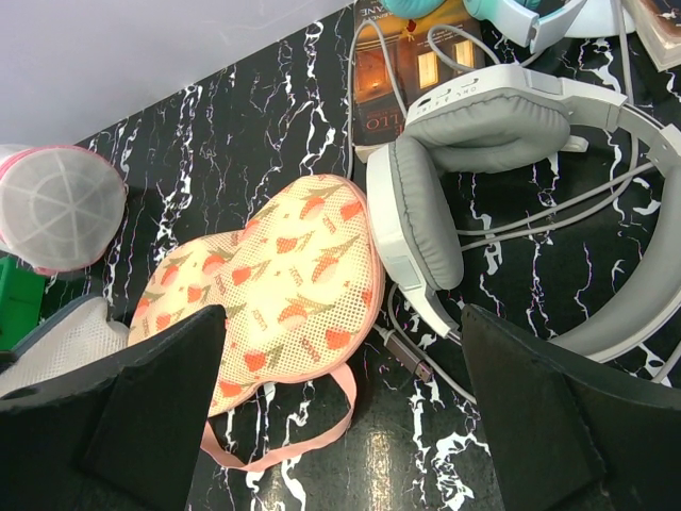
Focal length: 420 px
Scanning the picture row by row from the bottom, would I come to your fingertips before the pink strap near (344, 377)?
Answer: nope
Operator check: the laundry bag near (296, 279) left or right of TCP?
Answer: left
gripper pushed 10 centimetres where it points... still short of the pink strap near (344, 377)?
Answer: nope
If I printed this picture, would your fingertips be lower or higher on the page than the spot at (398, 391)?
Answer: higher
